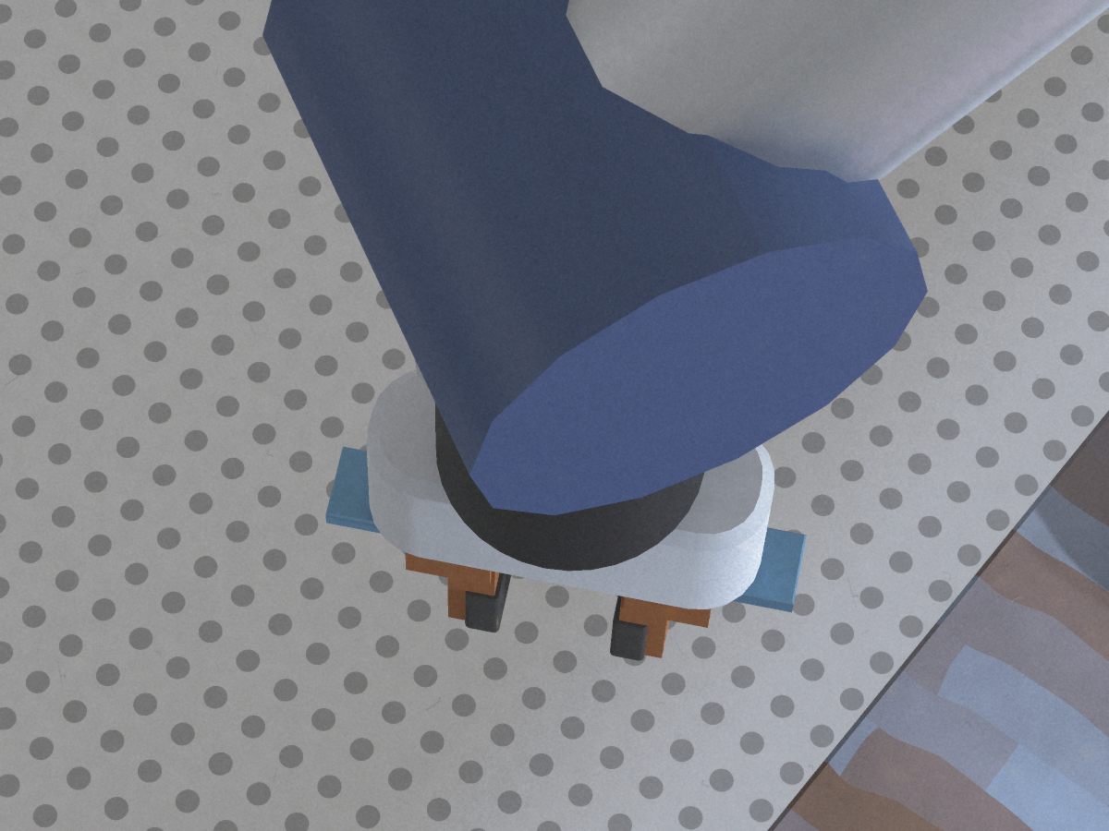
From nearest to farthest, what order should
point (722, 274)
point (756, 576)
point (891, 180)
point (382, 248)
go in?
point (722, 274) → point (382, 248) → point (756, 576) → point (891, 180)

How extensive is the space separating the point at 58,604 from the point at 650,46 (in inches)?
63.05

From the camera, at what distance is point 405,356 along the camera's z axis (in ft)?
7.670

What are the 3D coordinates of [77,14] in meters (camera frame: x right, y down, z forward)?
(-0.321, -0.270, 2.439)

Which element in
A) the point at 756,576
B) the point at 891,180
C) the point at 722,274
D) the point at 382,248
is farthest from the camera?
the point at 891,180

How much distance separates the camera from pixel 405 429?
35.37 inches

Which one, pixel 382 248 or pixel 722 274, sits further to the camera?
pixel 382 248

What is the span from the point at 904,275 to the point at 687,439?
62 millimetres

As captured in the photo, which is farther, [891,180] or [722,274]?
[891,180]

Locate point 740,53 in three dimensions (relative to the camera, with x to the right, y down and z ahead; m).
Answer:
(0.036, -0.070, 0.706)

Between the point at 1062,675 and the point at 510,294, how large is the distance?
621mm

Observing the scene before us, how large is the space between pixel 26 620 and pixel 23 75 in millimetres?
388

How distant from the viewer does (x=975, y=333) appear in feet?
7.697

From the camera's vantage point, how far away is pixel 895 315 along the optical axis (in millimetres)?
763

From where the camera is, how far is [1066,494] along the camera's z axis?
4.342 ft

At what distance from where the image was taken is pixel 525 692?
2246 mm

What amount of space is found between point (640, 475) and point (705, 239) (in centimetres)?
9.0

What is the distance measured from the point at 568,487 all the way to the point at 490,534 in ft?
0.355

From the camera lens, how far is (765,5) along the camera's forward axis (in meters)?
0.700

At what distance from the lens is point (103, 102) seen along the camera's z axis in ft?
7.913

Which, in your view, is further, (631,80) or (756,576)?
(756,576)

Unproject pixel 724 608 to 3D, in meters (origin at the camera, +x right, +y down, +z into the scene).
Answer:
(0.106, 0.120, 2.269)

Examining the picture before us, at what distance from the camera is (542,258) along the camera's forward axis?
0.713 m
